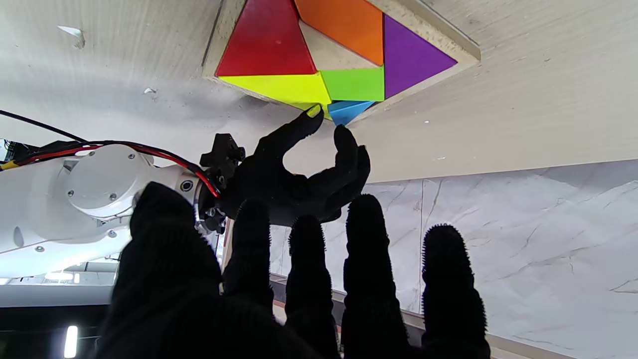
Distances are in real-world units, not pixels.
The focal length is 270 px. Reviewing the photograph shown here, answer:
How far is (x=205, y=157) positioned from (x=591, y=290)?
0.554 metres

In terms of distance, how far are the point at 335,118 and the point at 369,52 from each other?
10.8 cm

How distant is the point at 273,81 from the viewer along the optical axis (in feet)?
0.771

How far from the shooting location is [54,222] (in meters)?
0.240

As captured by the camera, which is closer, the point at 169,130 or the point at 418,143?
the point at 418,143

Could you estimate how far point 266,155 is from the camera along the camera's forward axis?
9.85 inches

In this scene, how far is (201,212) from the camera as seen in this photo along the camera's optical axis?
267 mm

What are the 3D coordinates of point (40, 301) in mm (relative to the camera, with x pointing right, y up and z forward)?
(-3989, -1698, 3919)

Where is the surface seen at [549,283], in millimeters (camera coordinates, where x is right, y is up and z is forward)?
(366, -150, 414)

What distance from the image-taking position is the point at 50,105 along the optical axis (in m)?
0.396

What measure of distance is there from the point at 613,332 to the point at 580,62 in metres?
0.395

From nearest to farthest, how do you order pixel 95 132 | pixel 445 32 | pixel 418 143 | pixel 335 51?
pixel 445 32, pixel 335 51, pixel 418 143, pixel 95 132

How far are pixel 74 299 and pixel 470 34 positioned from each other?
5.744 m

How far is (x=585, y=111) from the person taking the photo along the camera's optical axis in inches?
9.52

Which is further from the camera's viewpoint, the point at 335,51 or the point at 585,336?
the point at 585,336

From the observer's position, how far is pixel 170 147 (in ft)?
1.784

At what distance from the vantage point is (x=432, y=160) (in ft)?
1.393

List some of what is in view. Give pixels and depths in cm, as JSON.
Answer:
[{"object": "tray", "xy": [423, 29], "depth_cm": 16.4}, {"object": "red triangle", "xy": [267, 47], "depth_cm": 19.5}]
